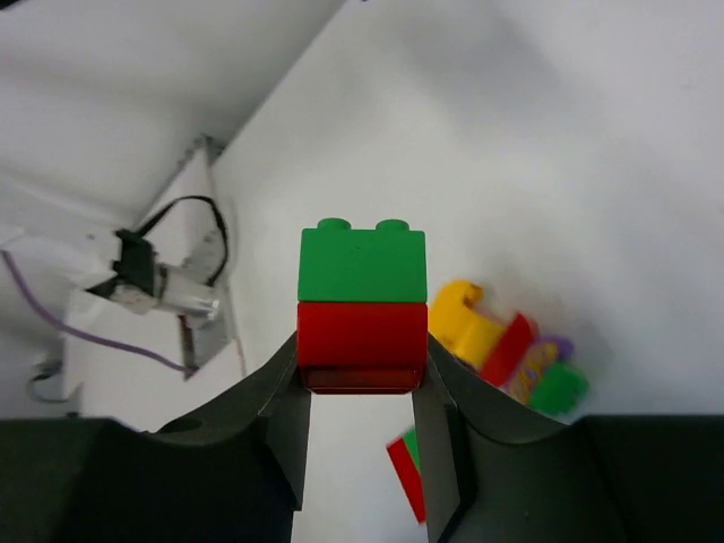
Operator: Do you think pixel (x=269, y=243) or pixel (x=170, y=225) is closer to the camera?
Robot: Pixel (x=269, y=243)
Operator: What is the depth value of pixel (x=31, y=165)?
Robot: 78.9cm
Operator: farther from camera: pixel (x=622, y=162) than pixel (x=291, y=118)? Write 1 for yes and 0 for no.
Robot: 0
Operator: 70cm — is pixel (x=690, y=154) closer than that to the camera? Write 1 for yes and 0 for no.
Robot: 1
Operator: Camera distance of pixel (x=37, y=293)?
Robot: 101.8cm
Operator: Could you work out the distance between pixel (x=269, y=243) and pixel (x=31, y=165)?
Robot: 53.5cm
